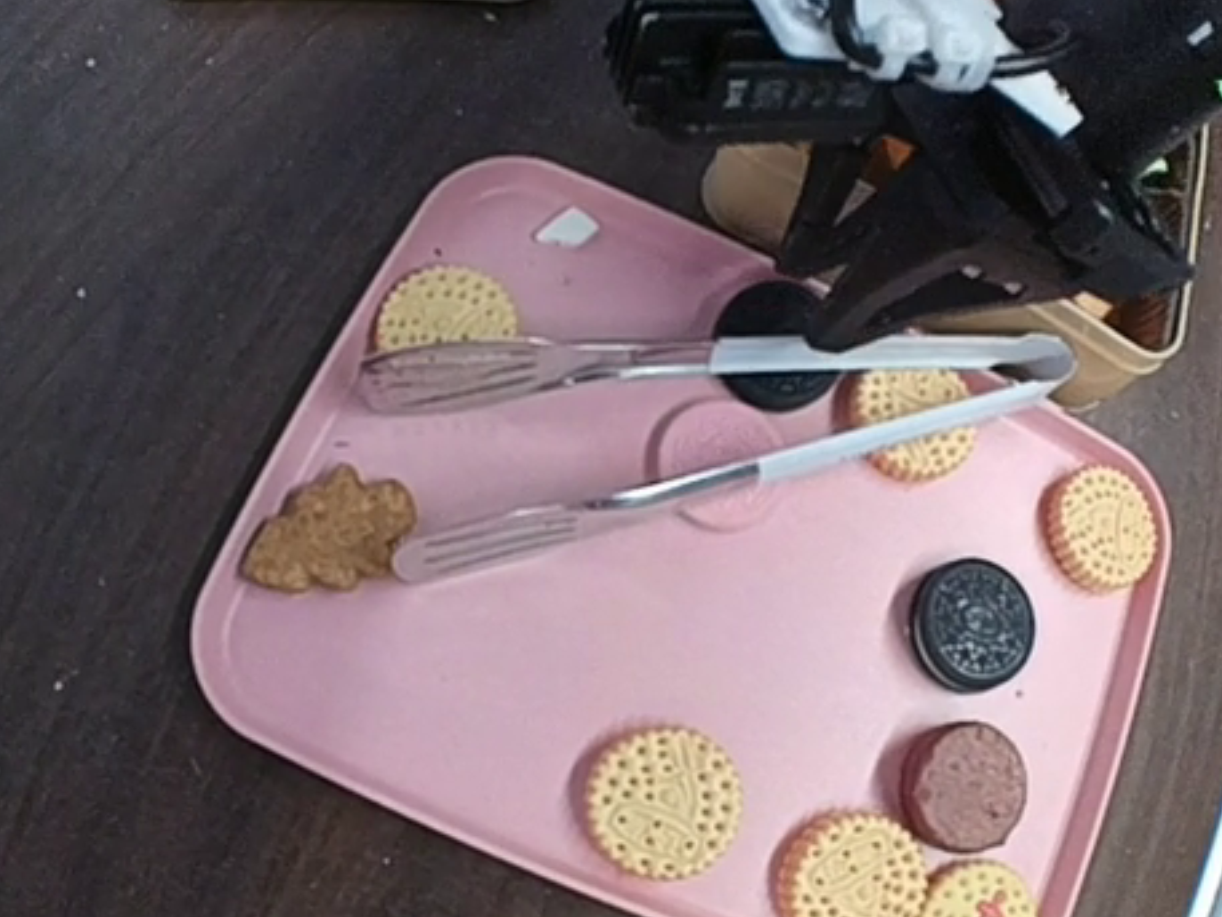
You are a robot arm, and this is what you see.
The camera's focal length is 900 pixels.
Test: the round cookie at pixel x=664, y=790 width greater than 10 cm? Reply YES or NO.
NO

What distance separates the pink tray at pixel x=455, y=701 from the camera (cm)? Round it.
27 cm

